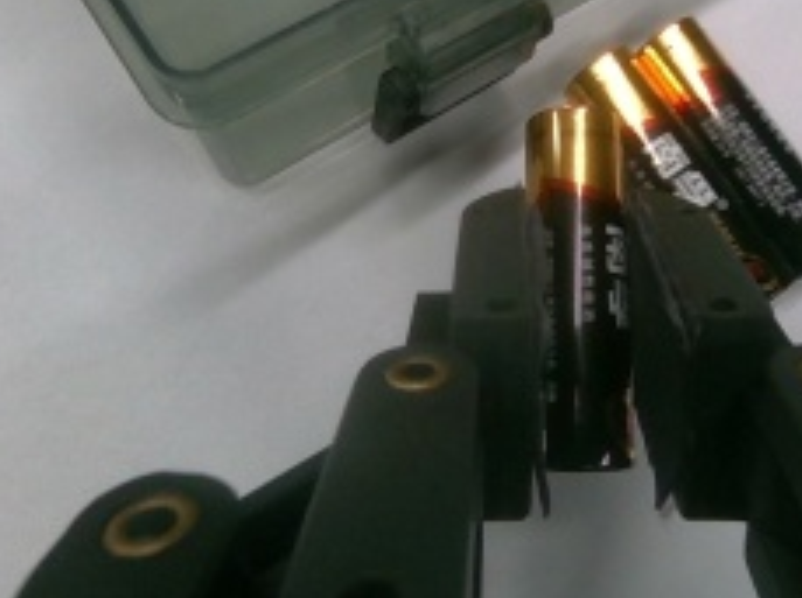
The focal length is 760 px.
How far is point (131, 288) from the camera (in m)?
0.117
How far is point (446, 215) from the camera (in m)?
0.130
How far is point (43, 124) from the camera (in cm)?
12.2
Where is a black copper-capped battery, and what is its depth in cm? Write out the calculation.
Pixel: (667, 162)
Endpoints: (592, 68), (773, 291)
Apparent span = √((773 - 592)² + (291 - 68)²) = 287 px
Physical span ≈ 4.9 cm
Depth = focal length × physical span / apparent span = 760 × 4.9 / 287 = 13.0 cm
